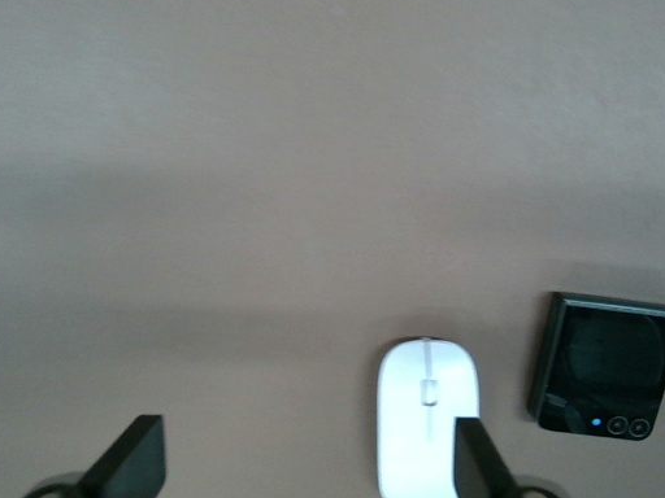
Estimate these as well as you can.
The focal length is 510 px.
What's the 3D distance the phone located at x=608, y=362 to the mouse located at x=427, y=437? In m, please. ~0.113 m
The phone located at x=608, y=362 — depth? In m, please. 0.285 m or so.
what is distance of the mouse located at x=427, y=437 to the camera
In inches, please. The camera is 11.2 in from the mouse located at x=427, y=437.
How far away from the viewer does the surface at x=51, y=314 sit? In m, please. I'd say 0.302 m.
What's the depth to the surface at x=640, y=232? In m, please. Roughly 0.283 m.
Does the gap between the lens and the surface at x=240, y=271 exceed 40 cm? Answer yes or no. No
